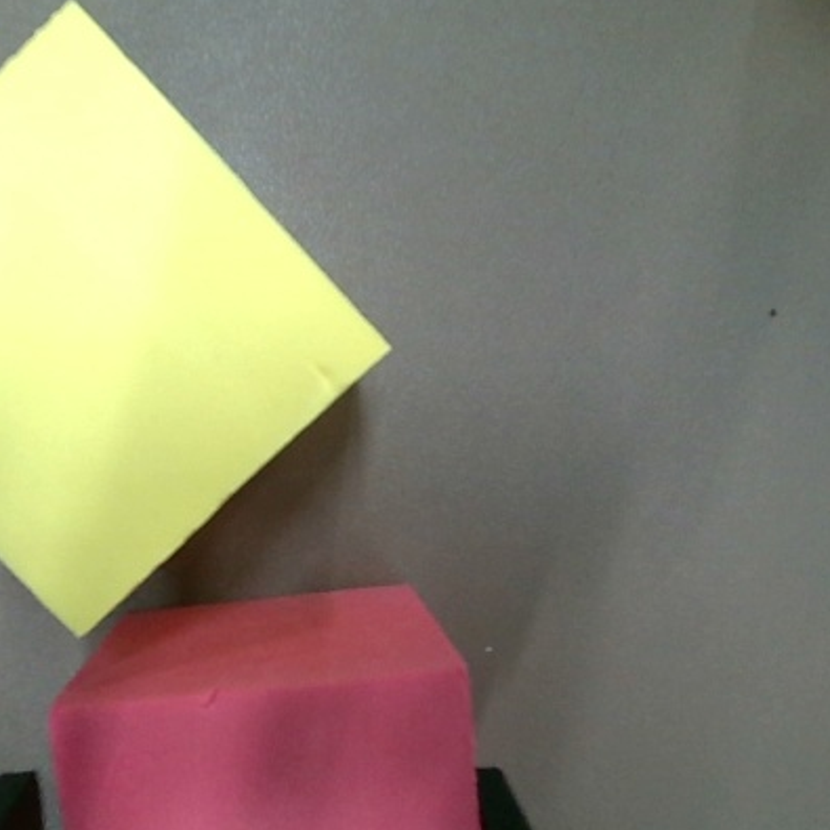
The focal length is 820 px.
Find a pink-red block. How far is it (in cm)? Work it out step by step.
Pixel: (265, 757)
Opposite edges: (66, 822), (474, 785)
Size in the image = √((474 − 66)² + (822 − 785)²) = 410 px
Physical size ≈ 6.0 cm
Distance from the camera = focal length × physical size ÷ size in the image = 820 × 6.0 ÷ 410 = 12.0 cm
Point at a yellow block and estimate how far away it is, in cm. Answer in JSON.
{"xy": [64, 316], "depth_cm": 10.9}
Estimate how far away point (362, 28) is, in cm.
16.5
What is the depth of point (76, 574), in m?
0.114
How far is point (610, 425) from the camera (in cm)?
17.4
